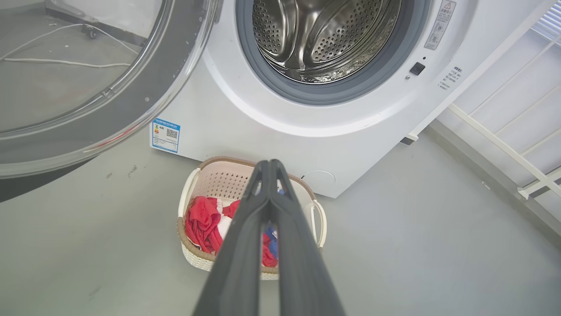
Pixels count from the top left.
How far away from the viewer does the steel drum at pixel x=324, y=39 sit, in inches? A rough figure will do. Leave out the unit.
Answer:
30
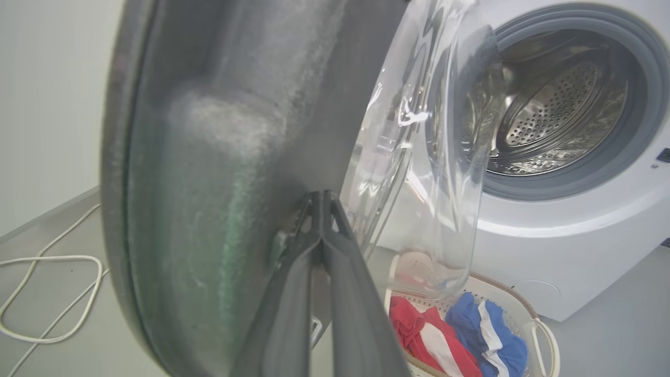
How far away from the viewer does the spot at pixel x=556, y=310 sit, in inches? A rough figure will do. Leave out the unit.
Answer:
24
